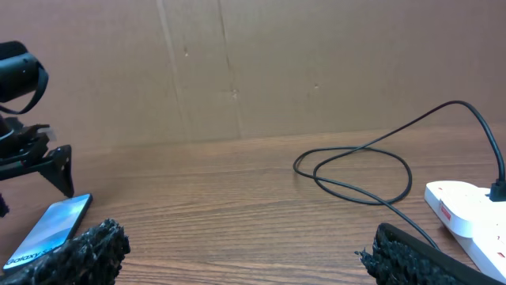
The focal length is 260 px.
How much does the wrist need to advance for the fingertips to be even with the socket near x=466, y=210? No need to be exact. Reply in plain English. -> 143mm along the approach axis.
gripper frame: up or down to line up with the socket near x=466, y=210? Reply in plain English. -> It's down.
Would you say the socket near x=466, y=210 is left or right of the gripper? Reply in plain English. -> It's right for the socket near x=466, y=210.
